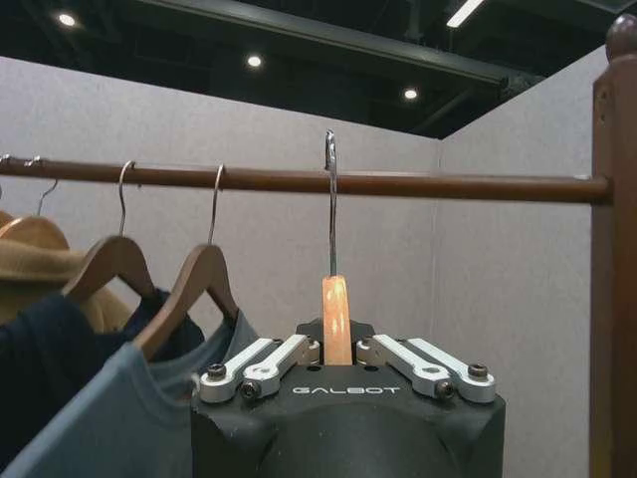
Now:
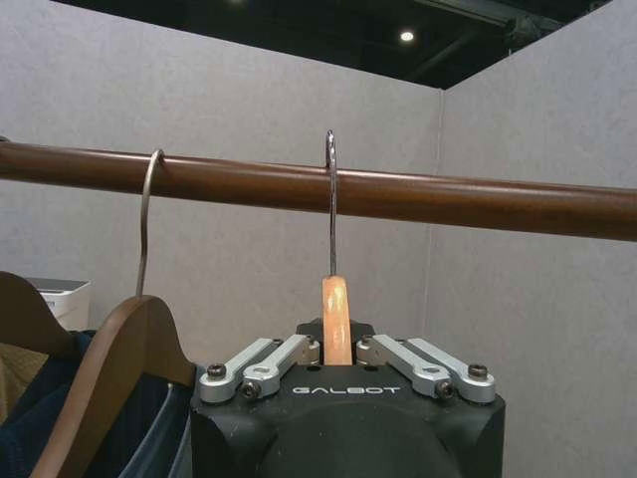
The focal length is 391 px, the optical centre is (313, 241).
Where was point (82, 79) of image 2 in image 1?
[125, 137]
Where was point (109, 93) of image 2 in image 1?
[148, 148]
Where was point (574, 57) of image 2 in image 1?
[545, 109]
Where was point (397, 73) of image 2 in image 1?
[403, 127]
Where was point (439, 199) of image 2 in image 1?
[367, 179]
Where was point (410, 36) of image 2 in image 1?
[414, 94]
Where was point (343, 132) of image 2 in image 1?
hidden
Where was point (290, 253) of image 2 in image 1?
[303, 287]
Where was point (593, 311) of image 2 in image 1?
[579, 329]
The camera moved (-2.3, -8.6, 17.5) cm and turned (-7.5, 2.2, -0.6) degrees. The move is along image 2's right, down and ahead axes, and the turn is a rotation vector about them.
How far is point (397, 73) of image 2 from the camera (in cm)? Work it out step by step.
Same point in image 1: (403, 127)
Lens distortion: small
Without the rotation = (403, 127) rotated by (7.5, -2.2, 0.6) degrees = (393, 71)
Shift in x = 393 - 397 = -4 px, too small to triangulate
Depth by eye ≈ 502.2 cm
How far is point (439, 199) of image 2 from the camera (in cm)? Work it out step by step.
Same point in image 1: (367, 179)
Lens distortion: small
Without the rotation = (367, 179) rotated by (7.5, -2.2, 0.6) degrees = (354, 126)
Shift in x = 354 - 439 = -85 px
Pixels from centre = 354 - 313 = 41 px
Depth = (focal length · move right - pixels from centre · move ahead) / shift = (391 · (-2.3) - 41 · 17.5) / (-85) = (-899.3 - 717.5) / (-85) = -1616.8 / (-85) = 19.0 cm
